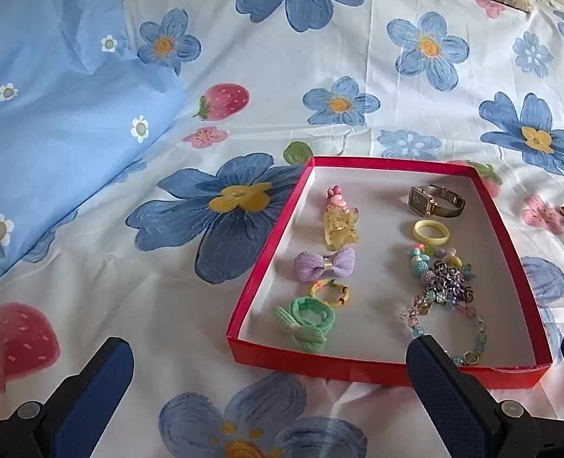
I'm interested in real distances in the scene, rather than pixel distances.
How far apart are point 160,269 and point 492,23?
30.66 inches

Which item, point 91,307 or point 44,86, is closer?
point 91,307

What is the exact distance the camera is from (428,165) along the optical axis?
38.6 cm

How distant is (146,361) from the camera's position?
0.763 feet

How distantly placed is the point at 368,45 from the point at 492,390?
616 mm

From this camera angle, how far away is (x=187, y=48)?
0.644 m

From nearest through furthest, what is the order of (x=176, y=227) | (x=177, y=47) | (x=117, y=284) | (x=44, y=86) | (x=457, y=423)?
(x=457, y=423) → (x=117, y=284) → (x=176, y=227) → (x=44, y=86) → (x=177, y=47)

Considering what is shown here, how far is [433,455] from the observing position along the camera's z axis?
0.453 ft

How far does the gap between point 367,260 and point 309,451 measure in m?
0.172

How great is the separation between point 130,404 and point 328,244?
0.220 m

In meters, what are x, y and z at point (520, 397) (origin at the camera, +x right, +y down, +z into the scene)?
(0.156, 0.106, 0.153)

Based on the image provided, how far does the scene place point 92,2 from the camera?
55.9 cm

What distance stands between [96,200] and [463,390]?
1.667 ft

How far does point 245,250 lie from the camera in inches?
13.34

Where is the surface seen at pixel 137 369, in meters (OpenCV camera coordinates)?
(-0.113, 0.109, 0.227)

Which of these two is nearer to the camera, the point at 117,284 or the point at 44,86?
the point at 117,284

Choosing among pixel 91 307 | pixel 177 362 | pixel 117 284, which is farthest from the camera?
pixel 117 284

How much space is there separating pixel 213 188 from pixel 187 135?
21.6 centimetres

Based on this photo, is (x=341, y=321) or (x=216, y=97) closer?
(x=341, y=321)

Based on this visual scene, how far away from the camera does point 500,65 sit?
54.3cm

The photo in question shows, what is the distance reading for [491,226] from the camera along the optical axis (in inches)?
11.32

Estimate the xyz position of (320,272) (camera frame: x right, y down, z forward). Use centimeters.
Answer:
(3.1, 3.5, 26.7)

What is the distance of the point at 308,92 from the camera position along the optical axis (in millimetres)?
626
